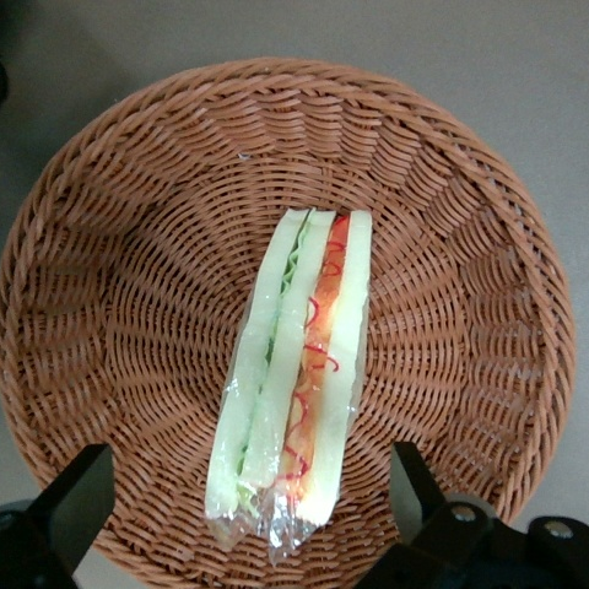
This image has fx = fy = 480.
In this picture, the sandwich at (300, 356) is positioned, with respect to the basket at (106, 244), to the right.
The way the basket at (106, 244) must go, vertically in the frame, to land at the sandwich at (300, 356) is down.
